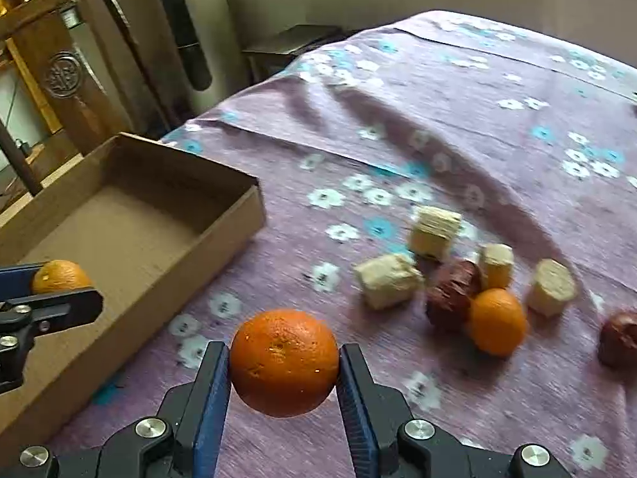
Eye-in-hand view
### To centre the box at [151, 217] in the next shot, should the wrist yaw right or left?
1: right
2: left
2

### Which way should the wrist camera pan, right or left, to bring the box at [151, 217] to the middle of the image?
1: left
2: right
1

